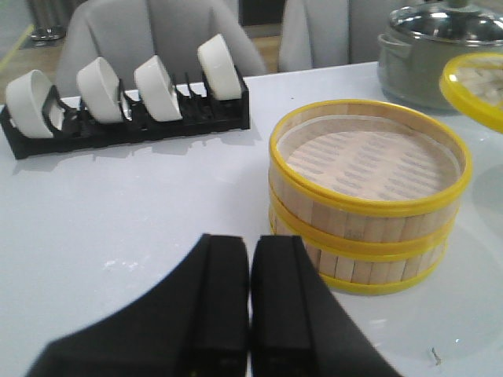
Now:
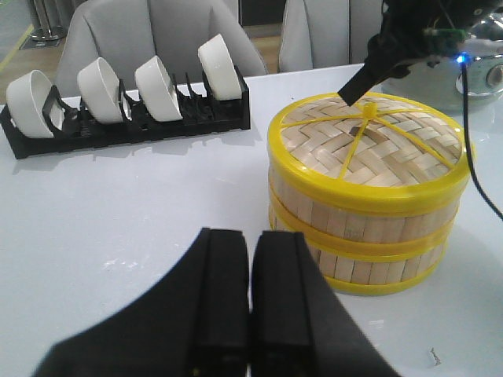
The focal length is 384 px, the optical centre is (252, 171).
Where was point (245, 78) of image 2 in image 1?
[245, 78]
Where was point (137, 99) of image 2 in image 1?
[137, 99]
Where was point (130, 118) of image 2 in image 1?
[129, 119]
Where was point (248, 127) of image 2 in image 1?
[248, 127]
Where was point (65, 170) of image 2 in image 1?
[65, 170]
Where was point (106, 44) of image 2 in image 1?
[106, 44]
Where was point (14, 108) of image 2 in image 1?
[14, 108]
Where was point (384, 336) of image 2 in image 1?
[385, 336]
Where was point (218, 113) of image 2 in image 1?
[218, 113]
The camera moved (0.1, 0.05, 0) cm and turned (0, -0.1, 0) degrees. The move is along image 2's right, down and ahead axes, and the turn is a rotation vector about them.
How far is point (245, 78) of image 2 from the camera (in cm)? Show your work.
Match in image 1: (245, 78)
Lens distortion: small
Corrected for the turn = (245, 78) rotated by (0, 0.1, 0) degrees = (246, 78)
Disparity in x = 246 - 245 = 1 px, too small to triangulate
Depth ≈ 89.6 cm
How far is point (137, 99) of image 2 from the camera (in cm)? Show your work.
Match in image 1: (137, 99)
Lens distortion: small
Corrected for the turn = (137, 99) rotated by (0, 0.1, 0) degrees = (138, 99)
Disparity in x = 138 - 137 = 1 px, too small to triangulate
Depth ≈ 80.9 cm
